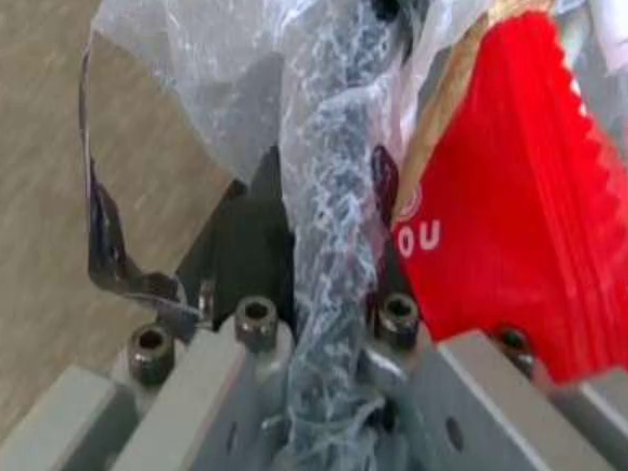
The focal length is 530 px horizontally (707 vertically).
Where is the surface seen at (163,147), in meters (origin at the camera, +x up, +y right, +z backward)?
(0.045, -0.103, -0.346)

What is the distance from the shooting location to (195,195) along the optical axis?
1.147 ft

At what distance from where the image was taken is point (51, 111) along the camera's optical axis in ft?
1.052

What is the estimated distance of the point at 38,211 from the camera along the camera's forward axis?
1.015 feet

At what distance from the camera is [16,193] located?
1.004ft

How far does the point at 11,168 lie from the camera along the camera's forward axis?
307 mm

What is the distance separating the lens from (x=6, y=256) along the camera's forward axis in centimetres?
29.9

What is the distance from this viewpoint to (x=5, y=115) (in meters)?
0.309

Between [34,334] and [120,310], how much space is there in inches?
2.05

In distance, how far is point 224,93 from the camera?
13.6 cm

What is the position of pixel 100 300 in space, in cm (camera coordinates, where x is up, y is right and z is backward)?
(-3.1, -13.5, -31.7)

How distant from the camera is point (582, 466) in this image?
73mm

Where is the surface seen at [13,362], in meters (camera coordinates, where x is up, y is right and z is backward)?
(-0.058, -0.179, -0.293)

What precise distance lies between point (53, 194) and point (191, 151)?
0.093 m

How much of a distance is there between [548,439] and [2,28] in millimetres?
358
